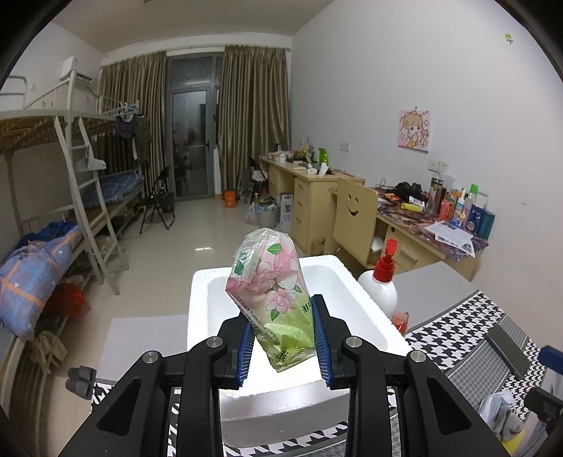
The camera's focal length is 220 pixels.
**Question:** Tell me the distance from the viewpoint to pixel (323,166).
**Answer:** around 1.79 m

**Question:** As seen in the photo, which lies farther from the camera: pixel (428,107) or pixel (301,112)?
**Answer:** pixel (301,112)

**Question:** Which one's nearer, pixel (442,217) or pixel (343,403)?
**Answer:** pixel (343,403)

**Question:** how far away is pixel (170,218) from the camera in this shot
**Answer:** around 2.78 m

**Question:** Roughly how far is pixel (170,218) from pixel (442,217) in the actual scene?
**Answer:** around 3.10 m

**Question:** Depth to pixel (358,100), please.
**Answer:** around 1.68 m

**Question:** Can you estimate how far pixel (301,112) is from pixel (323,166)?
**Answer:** around 1.73 m

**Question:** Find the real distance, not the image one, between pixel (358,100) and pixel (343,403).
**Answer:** around 2.28 m

